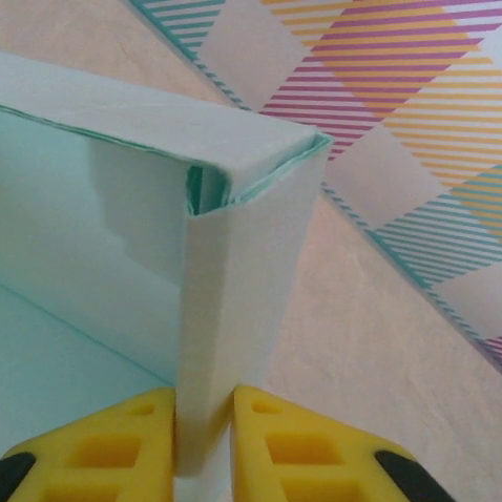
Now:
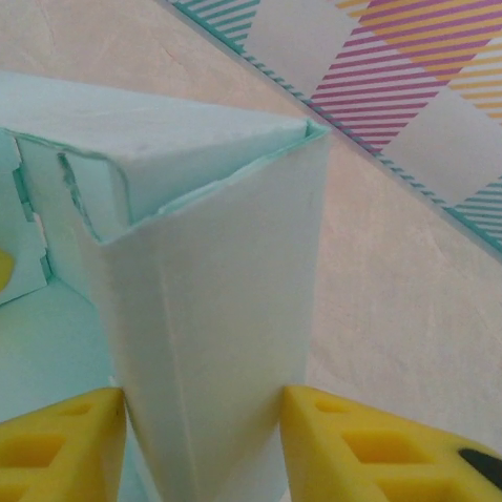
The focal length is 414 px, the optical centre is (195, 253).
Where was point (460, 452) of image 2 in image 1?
on the gripper
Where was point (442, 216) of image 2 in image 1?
[364, 238]
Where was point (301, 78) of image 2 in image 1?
[251, 94]
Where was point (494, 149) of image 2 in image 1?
[413, 183]
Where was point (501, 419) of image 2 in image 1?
[404, 423]
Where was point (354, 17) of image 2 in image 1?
[307, 46]
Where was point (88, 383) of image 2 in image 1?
[35, 398]
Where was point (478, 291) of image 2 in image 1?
[391, 308]
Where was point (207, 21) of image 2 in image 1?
[162, 22]
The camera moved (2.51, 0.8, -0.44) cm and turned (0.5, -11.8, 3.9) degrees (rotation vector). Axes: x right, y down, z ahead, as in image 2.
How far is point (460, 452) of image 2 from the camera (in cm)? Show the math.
In image 1: it moves with the camera, so can't triangulate
Depth ≈ 6.2 cm
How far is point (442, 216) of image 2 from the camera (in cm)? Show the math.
In image 1: (364, 238)
Lens distortion: small
Without the rotation = (364, 238) rotated by (-0.5, 11.8, -3.9) degrees = (473, 224)
Parallax in x = 473 - 442 = 31 px
Pixels from centre = 473 - 195 = 278 px
Depth = (focal length · move right - pixels from centre · move ahead) / parallax = (414 · 2.51 - 278 · (-0.44)) / 31 = (1039.14 - (-122.32)) / 31 = 1161.46 / 31 = 37.5 cm
